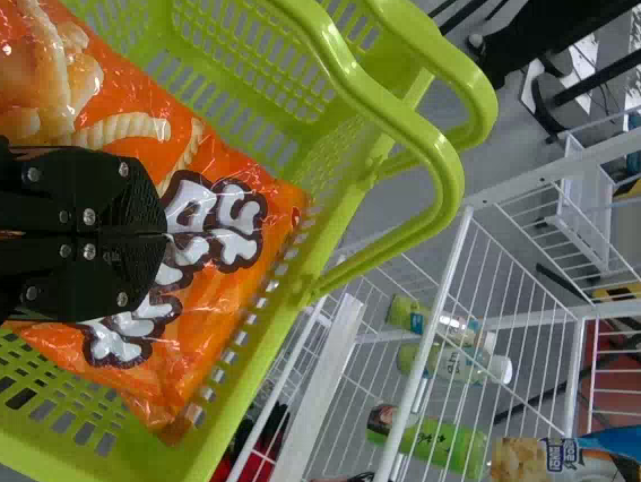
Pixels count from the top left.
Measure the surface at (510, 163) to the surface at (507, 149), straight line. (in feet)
0.2 feet.
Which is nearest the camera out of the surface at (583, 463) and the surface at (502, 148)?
The surface at (583, 463).
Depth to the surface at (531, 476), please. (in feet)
1.4 feet.
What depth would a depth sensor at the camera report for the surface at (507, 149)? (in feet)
6.8 feet.
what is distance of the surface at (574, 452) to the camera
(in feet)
1.4 feet.
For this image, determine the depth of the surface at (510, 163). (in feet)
6.7 feet.
